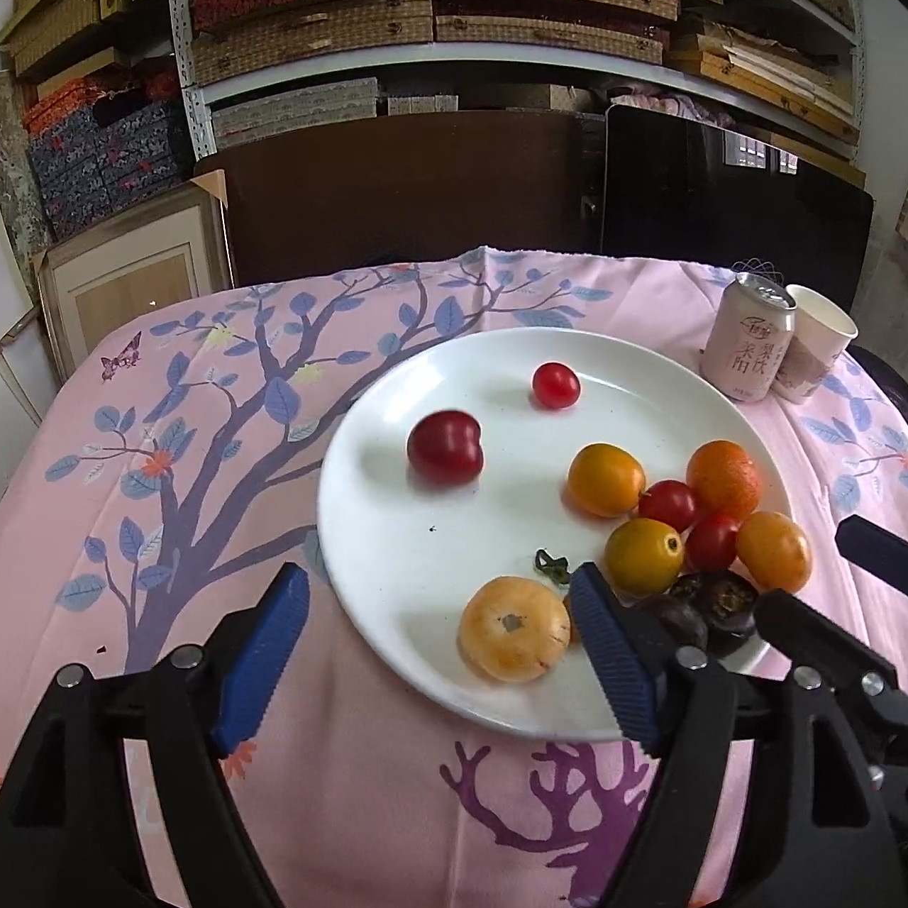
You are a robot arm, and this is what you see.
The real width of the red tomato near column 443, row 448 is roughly four centimetres.
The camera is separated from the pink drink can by twenty-four centimetres.
